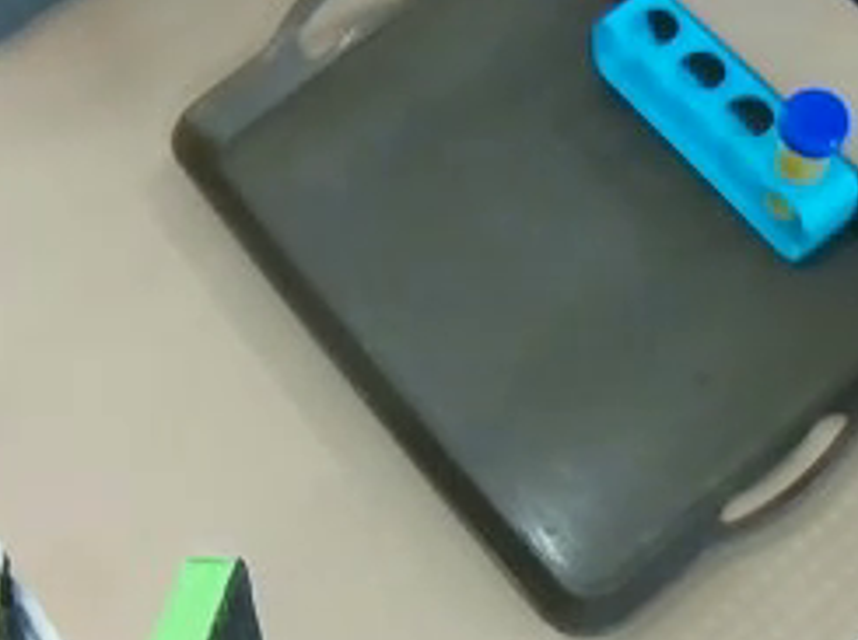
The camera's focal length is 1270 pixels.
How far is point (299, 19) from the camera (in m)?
0.749
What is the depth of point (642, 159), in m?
0.726
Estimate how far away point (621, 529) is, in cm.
63.8
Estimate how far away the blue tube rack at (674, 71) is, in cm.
70.6
